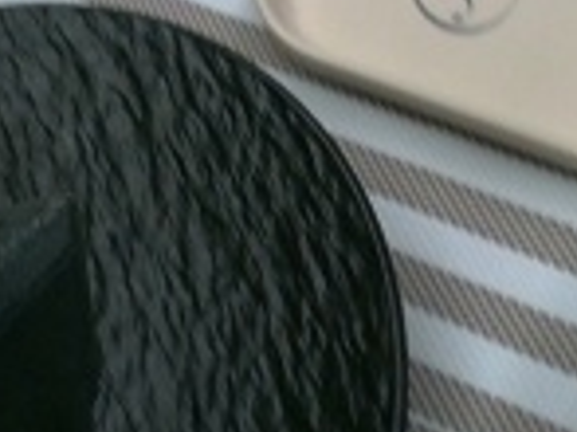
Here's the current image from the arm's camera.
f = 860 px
Q1. is the point at (198, 194) nearer to camera compared to the point at (60, 276)
A1. no

Q2. Find how much deeper the point at (551, 265) is than the point at (5, 280) in this image. (Unit: cm)
A2. 10.9cm more distance.

Q3. I need the actual distance from the point at (198, 194) to the point at (60, 276), not the on-screen one. (Unit: cm)
A3. Best guess: 11.4cm.

Q4. Pick the farther one: the point at (516, 284) or the point at (45, 135).
A4. The point at (45, 135) sits farther back.

Q5. Please tell me the depth of the point at (370, 182) as seen from the camera. (Unit: cm)
A5. The depth is 21.7cm.

